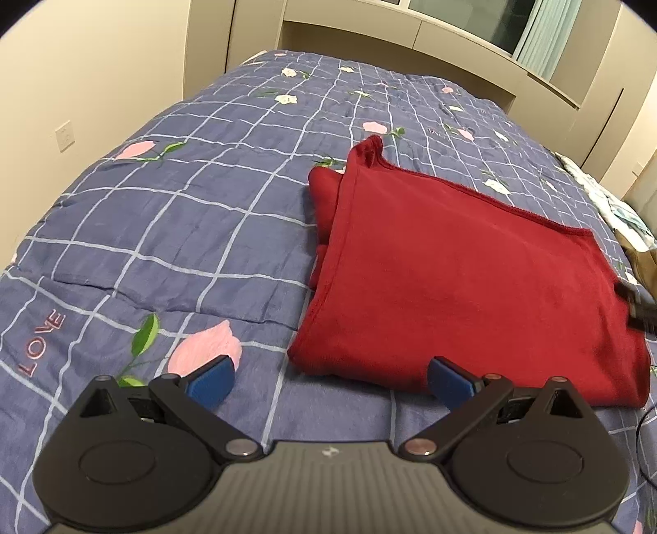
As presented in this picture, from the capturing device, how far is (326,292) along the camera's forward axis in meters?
0.173

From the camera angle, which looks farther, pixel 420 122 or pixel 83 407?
pixel 420 122

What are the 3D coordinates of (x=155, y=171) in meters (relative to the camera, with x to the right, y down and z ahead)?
(-0.174, -0.113, 0.251)

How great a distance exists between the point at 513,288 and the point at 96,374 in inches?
12.36

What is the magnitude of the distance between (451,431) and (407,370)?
0.102m

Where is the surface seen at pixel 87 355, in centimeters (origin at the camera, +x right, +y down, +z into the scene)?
(-14.9, 4.2, 13.8)

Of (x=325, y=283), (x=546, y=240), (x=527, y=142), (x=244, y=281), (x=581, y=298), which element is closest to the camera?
(x=325, y=283)

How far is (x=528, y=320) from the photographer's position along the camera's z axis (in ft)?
0.701

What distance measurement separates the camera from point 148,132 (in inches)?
12.24

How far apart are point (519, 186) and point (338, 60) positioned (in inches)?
33.06

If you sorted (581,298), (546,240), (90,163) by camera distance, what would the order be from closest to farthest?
(581,298) → (546,240) → (90,163)

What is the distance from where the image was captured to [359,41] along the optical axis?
127.3cm

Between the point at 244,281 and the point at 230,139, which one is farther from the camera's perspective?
the point at 230,139

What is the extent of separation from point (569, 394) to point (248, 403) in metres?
0.145

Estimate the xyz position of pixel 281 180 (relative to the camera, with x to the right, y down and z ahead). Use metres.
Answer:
(-0.050, -0.105, 0.288)

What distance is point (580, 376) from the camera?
0.616 feet

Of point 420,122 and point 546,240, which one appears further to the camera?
point 420,122

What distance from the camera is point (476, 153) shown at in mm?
531

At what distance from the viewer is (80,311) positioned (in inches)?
5.98

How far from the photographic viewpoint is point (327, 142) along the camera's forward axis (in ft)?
1.208

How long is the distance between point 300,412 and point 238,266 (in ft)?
0.361

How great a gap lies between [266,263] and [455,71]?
5.926 feet

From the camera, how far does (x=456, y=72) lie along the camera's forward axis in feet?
4.340
